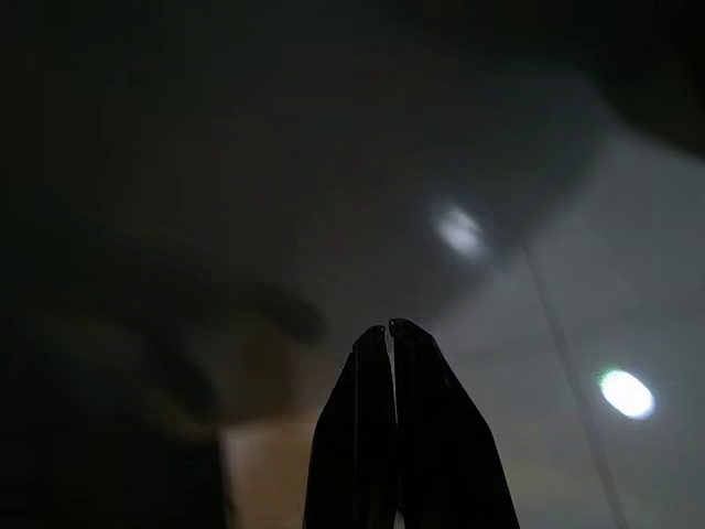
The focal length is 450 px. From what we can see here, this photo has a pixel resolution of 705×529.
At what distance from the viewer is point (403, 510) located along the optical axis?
7.0 centimetres

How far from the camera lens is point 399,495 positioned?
0.072 metres

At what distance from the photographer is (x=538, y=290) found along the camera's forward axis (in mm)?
653

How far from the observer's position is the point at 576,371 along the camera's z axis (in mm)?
617
